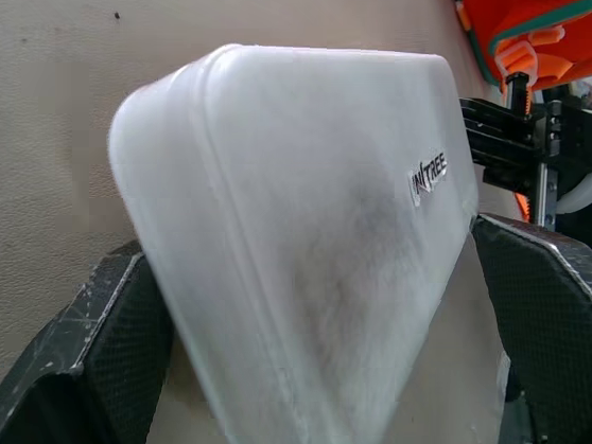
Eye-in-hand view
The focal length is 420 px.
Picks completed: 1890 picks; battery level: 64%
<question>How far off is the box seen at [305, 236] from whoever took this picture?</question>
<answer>About 74 millimeters.</answer>
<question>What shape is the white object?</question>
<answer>A box with rounded corners</answer>
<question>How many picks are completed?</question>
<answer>1890 picks have been completed.</answer>
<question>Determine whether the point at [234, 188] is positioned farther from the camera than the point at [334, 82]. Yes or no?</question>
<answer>No.</answer>
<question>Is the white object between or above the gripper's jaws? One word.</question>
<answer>Between</answer>
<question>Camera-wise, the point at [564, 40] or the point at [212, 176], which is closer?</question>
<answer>The point at [212, 176].</answer>
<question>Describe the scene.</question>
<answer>A white, rounded plastic-looking box with a small dark logo lies on a beige surface, with dark gripper jaws on either side of it. In the upper right are a black mechanical-looking item and a bright orange-red item with green trim.</answer>
